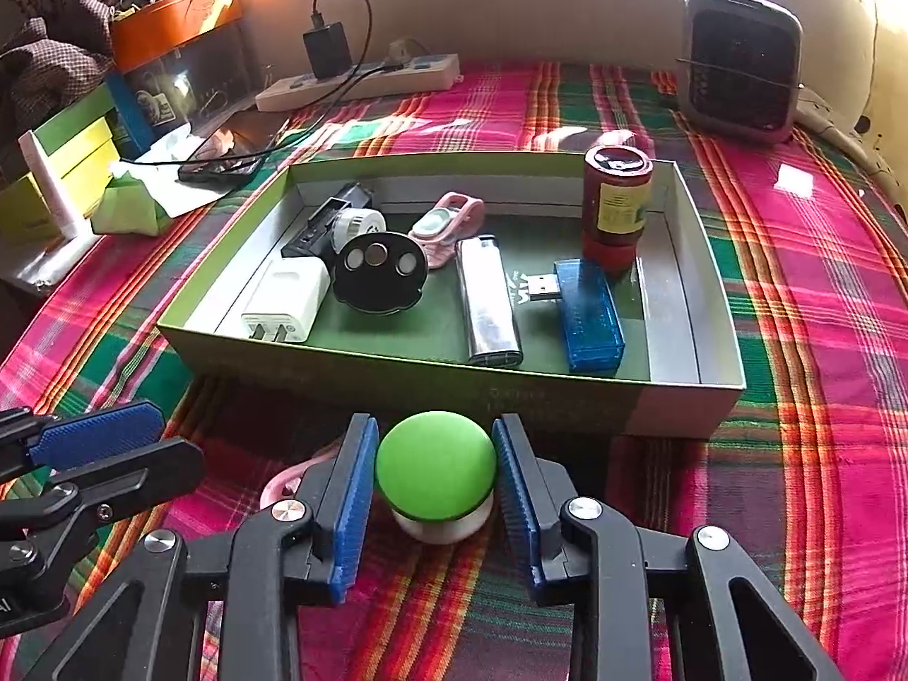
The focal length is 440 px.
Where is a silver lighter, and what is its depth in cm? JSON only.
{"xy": [490, 320], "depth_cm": 17.9}
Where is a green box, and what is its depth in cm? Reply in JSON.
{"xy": [682, 368], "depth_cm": 15.9}
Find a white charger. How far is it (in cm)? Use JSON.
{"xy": [282, 307], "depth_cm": 19.0}
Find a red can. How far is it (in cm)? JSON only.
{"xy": [615, 174], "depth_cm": 16.2}
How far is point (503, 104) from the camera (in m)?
0.380
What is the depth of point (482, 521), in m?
0.118
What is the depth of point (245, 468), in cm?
16.2
